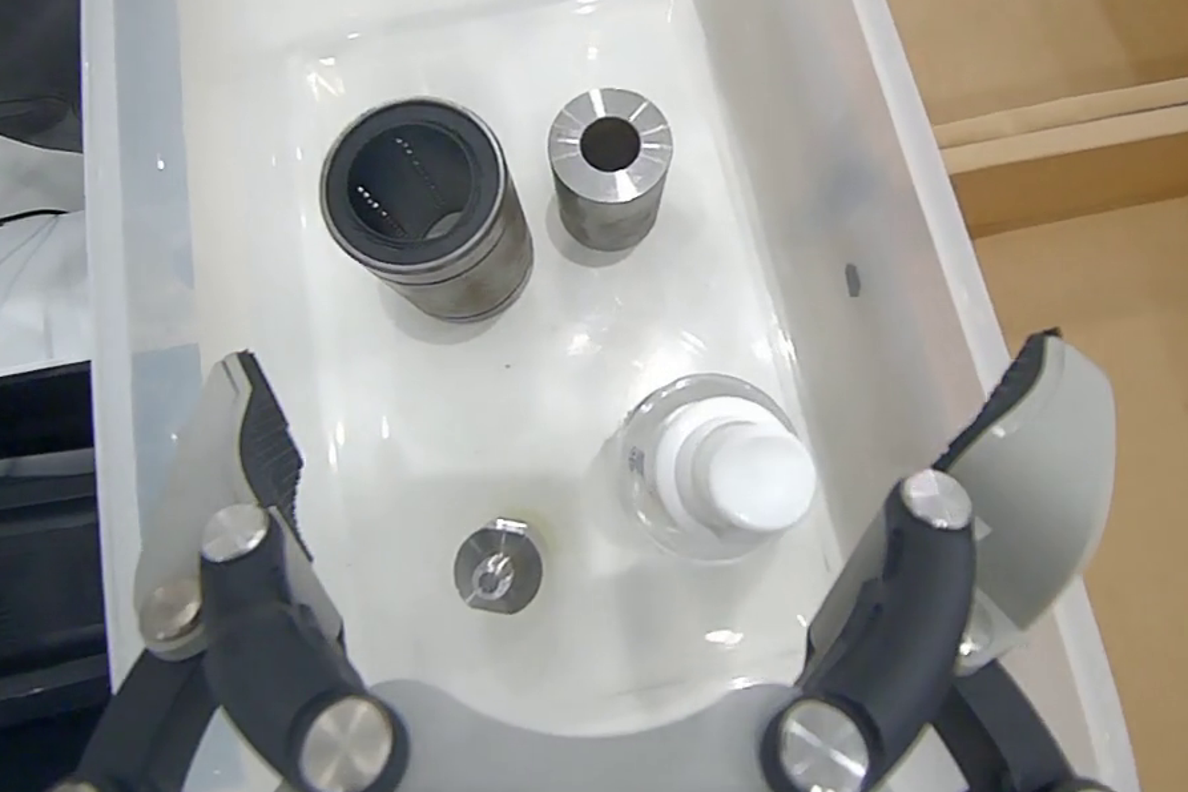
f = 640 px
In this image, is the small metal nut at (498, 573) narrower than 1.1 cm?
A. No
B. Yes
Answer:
A
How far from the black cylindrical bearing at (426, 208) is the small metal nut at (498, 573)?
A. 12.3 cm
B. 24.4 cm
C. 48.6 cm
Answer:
A
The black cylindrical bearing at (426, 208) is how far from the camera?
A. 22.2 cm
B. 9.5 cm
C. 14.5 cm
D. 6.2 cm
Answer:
A
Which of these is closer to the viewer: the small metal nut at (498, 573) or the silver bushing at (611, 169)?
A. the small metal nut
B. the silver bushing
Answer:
A
